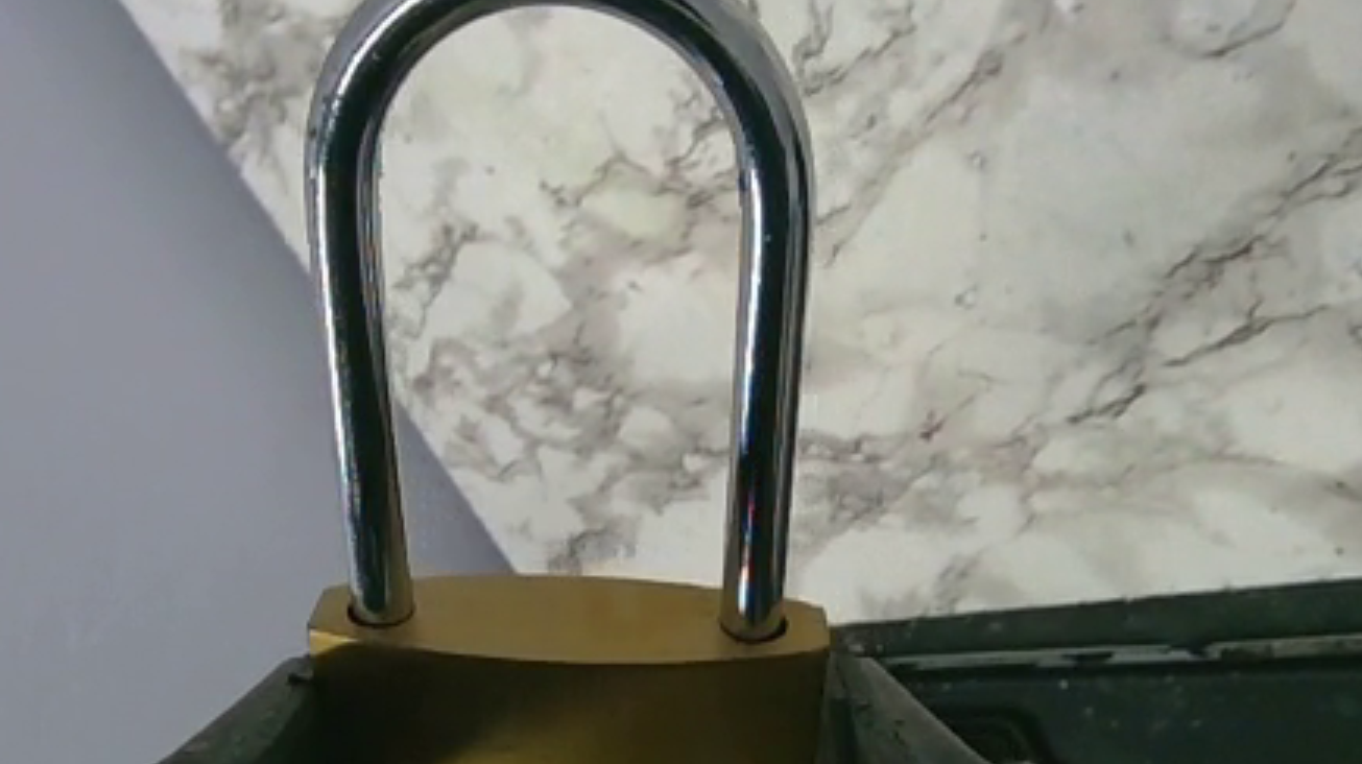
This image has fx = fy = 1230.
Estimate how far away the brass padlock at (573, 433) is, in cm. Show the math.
True size ≈ 4.8 cm
Opposite edges: (339, 437), (793, 430)
Apparent size = √((793 − 339)² + (437 − 430)²) = 454 px
Distance from the camera = focal length × true size / apparent size = 1230 × 4.8 / 454 = 13.0 cm
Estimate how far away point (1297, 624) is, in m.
0.36
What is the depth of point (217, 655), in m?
0.69
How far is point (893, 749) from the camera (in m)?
0.11
